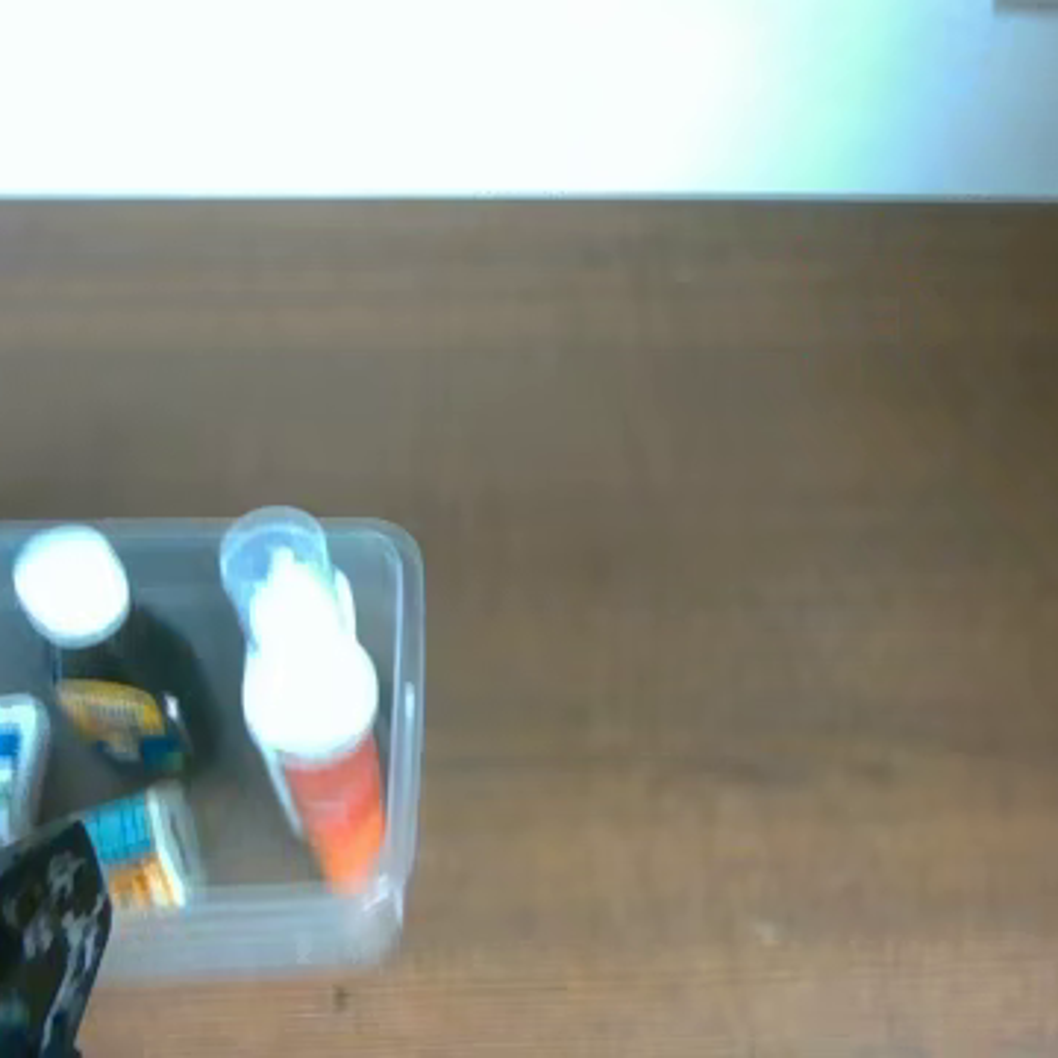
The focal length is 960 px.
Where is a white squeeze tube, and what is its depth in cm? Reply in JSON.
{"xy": [310, 686], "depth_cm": 25.0}
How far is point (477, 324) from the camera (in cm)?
56.0
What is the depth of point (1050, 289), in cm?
61.1
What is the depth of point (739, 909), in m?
0.358
